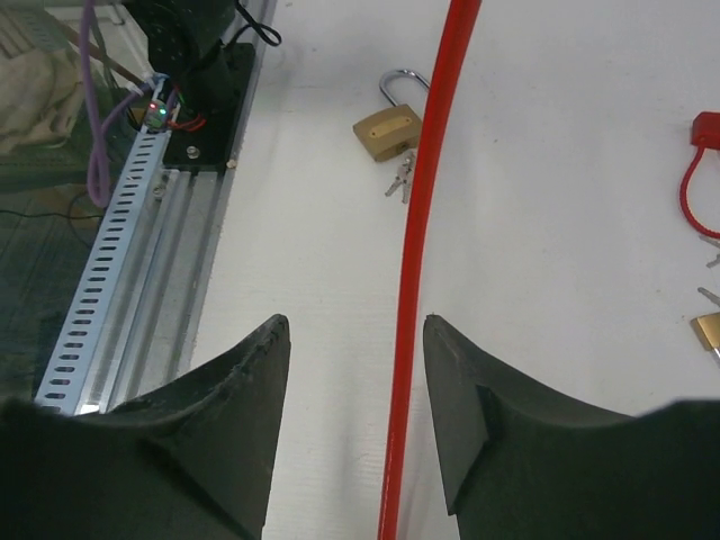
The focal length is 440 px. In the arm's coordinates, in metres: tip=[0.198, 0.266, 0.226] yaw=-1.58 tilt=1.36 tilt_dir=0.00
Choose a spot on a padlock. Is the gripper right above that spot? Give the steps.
Padlock: at (388, 132)
Going straight down, the gripper lands at: (376, 423)
Offset right in the image ≈ 0.017 m
Offset up in the image ≈ 0.283 m
Image right, in the arm's axes = (cos(yaw), sin(yaw)) = (cos(-1.58), sin(-1.58)) = (-0.009, -1.000)
Image up, in the arm's axes = (-sin(yaw), cos(yaw)) = (1.000, -0.009)
Move = offset right × image right + offset up × image up = 0.017 × (-0.009, -1.000) + 0.283 × (1.000, -0.009) = (0.283, -0.020) m
Target = tip + move = (0.198, 0.266) + (0.283, -0.020) = (0.481, 0.246) m
Length of the move = √(0.283² + (-0.020)²) = 0.284 m
Lined up (within 0.02 m)? 0.284 ≥ 0.02, so no
